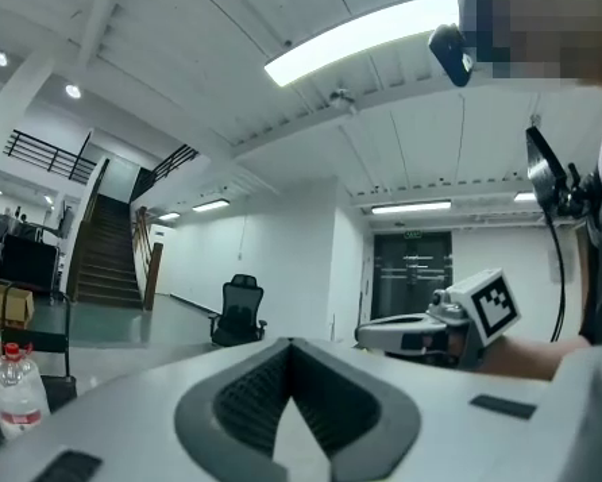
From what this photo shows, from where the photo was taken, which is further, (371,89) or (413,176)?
(413,176)

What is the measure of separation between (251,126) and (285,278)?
221.7 centimetres

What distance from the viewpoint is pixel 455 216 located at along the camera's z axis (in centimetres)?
391.4

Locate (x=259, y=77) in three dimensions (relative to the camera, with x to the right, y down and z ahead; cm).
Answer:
(-35.4, -147.2, 152.3)

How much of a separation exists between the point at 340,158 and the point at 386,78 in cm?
128.8

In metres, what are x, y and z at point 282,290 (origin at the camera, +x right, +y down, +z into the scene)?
(-0.283, 0.785, 3.145)

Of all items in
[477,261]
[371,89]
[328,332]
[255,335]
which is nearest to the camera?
[371,89]

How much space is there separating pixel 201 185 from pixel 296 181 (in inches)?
76.34

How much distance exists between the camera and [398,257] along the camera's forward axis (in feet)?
15.782

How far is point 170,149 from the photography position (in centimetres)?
642.5

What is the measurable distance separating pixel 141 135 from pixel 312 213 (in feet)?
23.160

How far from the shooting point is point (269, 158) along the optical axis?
110.89 inches

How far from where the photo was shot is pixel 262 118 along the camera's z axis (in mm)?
2043

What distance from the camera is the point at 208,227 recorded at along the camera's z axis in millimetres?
4729

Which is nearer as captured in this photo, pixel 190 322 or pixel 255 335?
pixel 255 335

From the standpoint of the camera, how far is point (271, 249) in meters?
3.473

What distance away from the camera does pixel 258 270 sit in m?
3.521
